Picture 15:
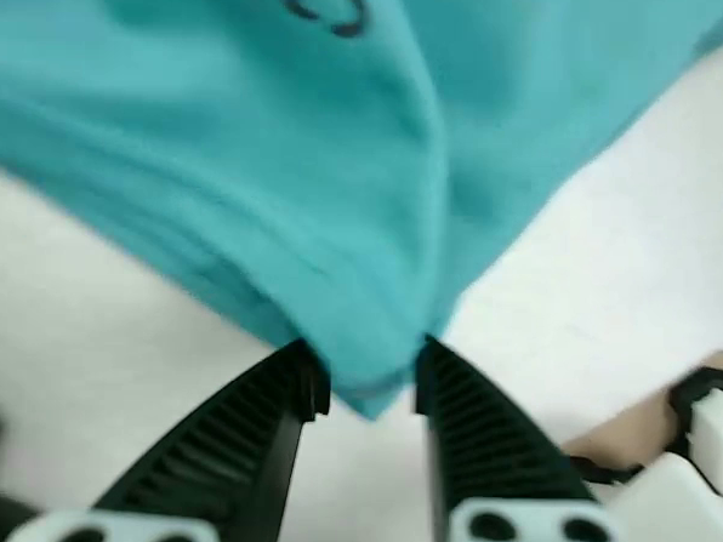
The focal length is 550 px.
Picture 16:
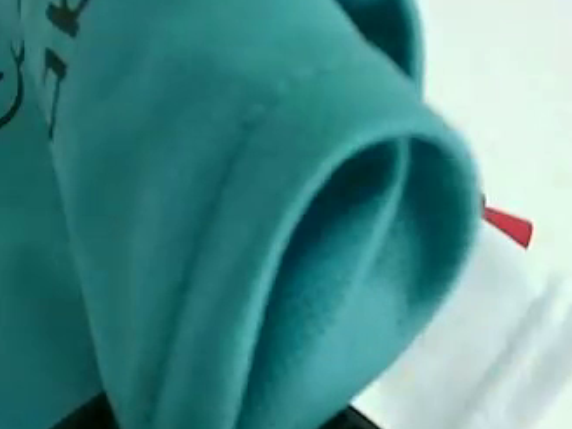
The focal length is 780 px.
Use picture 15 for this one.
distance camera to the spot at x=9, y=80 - 11 cm.
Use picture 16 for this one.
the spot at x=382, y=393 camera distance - 22 cm.
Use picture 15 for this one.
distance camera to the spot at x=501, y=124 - 13 cm.
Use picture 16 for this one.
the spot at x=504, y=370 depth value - 22 cm.
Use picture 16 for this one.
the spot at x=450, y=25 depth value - 31 cm.
